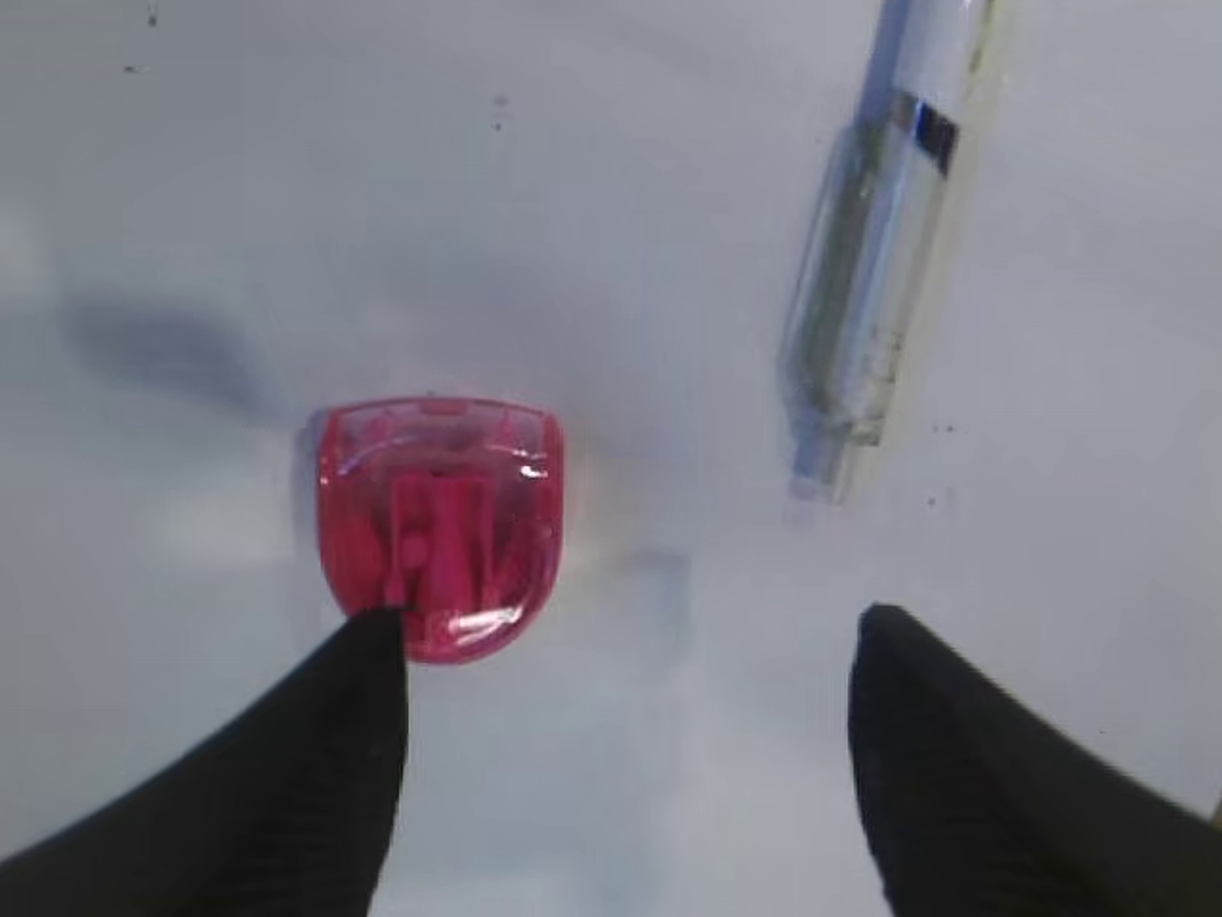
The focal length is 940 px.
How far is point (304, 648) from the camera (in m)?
0.160
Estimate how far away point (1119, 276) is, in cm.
15.4
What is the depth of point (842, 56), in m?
0.142
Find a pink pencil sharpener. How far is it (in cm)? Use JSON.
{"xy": [438, 524], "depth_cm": 14.1}
